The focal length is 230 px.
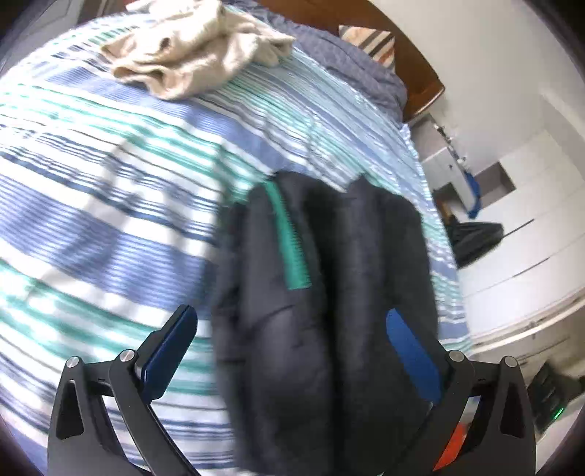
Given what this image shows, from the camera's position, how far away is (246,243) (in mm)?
195

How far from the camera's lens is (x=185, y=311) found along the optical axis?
9.2cm

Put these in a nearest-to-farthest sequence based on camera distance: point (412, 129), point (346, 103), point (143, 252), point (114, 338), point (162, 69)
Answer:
1. point (114, 338)
2. point (143, 252)
3. point (162, 69)
4. point (346, 103)
5. point (412, 129)

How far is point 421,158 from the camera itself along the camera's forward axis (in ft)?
5.309

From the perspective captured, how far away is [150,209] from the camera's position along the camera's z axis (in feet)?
0.599

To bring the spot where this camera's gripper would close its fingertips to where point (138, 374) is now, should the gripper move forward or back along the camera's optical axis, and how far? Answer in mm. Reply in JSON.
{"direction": "back", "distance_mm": 76}

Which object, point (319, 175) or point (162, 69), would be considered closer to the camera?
point (162, 69)

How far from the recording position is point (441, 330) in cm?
49.7

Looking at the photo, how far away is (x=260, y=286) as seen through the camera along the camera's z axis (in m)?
0.171

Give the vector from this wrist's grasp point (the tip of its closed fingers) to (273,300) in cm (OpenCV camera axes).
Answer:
(-1.2, 0.8, 3.2)

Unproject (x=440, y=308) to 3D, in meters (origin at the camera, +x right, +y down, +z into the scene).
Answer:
(0.446, 0.195, 0.540)

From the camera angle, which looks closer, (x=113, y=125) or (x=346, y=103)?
(x=113, y=125)

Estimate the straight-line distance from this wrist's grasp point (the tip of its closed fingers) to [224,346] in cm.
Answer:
7.5

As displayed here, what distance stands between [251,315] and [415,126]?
233.3 cm

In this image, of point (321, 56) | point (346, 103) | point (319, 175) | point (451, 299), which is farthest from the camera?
point (321, 56)

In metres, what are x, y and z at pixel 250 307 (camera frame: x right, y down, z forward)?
(-0.030, 0.049, 0.165)

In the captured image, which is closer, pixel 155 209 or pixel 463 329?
pixel 155 209

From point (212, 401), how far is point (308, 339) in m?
0.100

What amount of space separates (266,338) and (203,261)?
95mm

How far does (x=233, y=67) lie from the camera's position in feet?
1.083

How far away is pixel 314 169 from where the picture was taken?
0.388m

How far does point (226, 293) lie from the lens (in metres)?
0.180

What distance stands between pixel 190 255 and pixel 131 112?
0.204 metres

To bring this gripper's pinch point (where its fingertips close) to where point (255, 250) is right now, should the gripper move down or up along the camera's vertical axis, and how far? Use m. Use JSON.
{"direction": "up", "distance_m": 0.028}

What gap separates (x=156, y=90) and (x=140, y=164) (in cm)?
15.1

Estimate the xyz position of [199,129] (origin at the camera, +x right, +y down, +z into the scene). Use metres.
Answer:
(-0.119, -0.148, 0.254)

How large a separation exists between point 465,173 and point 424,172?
79.4 cm
